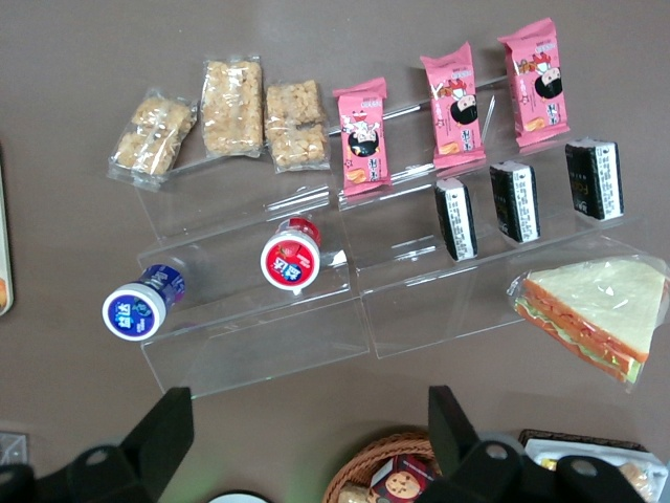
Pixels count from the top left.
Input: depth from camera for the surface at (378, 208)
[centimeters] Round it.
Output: 53 centimeters.
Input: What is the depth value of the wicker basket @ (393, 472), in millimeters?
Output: 561 millimeters.
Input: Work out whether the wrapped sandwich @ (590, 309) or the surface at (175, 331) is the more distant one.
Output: The surface at (175, 331).
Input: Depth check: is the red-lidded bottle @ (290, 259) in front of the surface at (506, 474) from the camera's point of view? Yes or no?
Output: No.
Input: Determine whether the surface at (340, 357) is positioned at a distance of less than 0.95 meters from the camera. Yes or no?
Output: Yes.
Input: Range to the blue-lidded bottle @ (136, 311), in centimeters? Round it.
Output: 39 centimeters.
